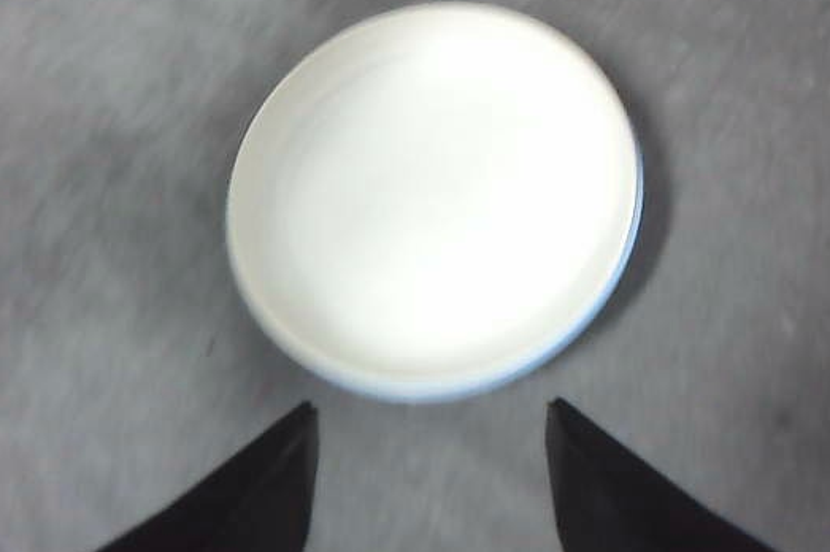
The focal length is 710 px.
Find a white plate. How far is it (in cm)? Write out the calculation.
Pixel: (435, 191)
Endpoints: (257, 319), (608, 85)
Size in pixels = √((608 − 257)² + (319 − 85)²) = 422 px
True size ≈ 20.3 cm
Distance = focal length × true size / size in pixels = 710 × 20.3 / 422 = 34.2 cm
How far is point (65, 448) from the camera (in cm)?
39.1
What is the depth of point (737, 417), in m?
0.296
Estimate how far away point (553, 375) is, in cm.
32.6
